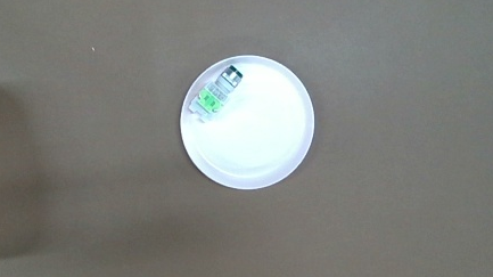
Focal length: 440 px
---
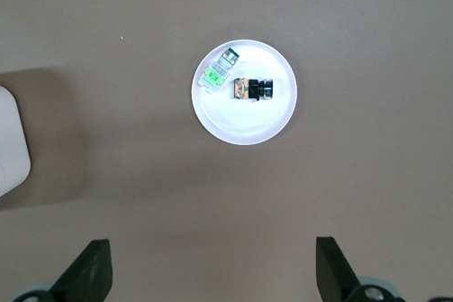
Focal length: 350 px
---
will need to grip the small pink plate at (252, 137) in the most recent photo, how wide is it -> approximately 18.6 cm
